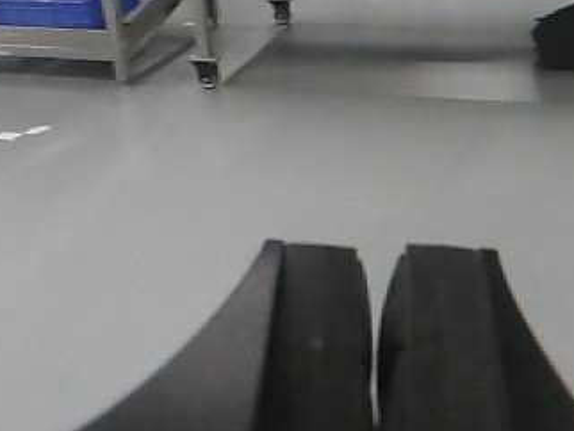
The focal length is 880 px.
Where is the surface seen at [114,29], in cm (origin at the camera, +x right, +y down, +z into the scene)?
(-53.3, -57.8, 273.2)

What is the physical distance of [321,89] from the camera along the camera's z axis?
264.4 cm

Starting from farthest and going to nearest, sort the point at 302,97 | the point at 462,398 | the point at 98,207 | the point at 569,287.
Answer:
the point at 302,97, the point at 98,207, the point at 569,287, the point at 462,398

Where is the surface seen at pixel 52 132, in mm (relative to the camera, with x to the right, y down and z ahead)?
(-659, -237, 2536)

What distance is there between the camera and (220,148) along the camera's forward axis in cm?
234.8

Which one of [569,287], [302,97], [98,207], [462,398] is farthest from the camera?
[302,97]

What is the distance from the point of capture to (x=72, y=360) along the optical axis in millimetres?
1645

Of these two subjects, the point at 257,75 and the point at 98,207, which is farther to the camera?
the point at 257,75

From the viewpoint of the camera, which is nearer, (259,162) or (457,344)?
(457,344)

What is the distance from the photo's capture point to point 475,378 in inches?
3.49

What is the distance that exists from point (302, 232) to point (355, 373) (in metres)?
1.853

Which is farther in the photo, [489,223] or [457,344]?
[489,223]

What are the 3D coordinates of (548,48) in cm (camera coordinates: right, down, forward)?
(81.4, -51.6, 266.3)

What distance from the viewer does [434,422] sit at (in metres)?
0.083

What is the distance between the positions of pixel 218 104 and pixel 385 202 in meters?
0.794

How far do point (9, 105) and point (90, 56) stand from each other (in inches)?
11.28

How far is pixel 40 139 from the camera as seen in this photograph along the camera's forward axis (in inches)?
98.67

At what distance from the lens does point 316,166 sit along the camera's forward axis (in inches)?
87.29

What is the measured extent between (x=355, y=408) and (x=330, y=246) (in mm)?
31

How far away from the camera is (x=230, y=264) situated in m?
1.869

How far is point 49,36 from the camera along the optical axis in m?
2.838

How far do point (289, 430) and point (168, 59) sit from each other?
2989mm

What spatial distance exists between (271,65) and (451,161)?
906mm
